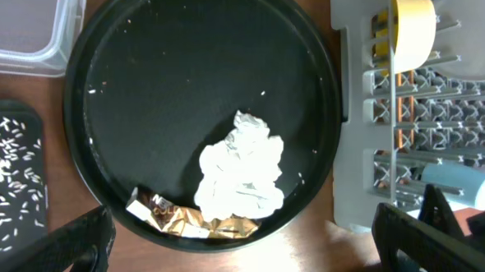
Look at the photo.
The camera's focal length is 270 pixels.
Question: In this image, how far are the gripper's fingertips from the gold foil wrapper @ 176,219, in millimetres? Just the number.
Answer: 244

